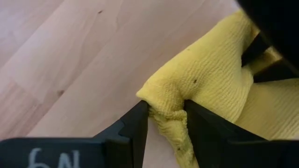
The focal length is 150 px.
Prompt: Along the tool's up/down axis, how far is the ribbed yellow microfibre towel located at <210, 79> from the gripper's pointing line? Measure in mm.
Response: 23 mm up

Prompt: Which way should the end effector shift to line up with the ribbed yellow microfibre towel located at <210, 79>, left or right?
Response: right

